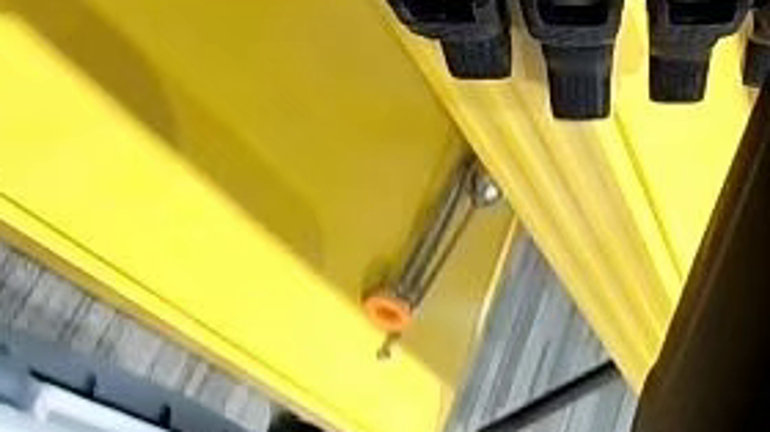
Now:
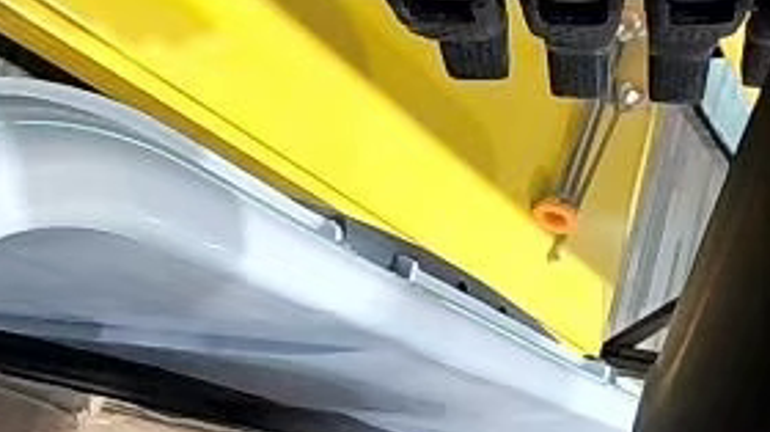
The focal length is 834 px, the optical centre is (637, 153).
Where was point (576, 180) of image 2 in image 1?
[420, 271]
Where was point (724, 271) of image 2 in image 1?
on the gripper
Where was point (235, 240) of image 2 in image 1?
out of view
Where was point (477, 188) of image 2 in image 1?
[300, 277]
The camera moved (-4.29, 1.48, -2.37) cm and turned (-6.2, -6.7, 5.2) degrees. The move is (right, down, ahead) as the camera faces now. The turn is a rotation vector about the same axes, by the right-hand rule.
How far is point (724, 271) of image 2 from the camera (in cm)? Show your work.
Match in image 1: it moves with the camera, so can't triangulate
Depth by eye ≈ 7.0 cm
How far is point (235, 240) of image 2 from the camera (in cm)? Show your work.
Match in image 1: out of view, so can't triangulate
Depth by eye ≈ 18.9 cm
